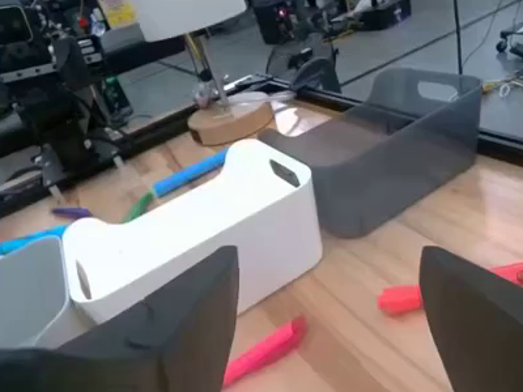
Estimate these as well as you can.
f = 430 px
Looking down the gripper's axis, how far ahead of the tips is the red marker located at x=275, y=346?
~14.3 centimeters
In its own camera frame, must the tool tip rise or drop to point straight at the red marker located at x=275, y=346?
down
Left or right of the claw is the red marker located at x=275, y=346?
left
